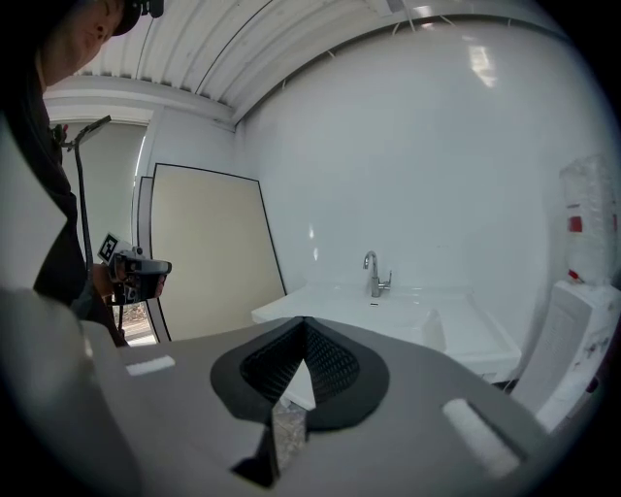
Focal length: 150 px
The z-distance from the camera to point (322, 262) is 103 cm.
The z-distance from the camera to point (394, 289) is 74 cm.
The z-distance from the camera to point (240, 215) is 113 cm.
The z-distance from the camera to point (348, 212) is 89 cm.
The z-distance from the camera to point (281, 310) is 73 cm.
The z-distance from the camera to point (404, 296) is 69 cm.
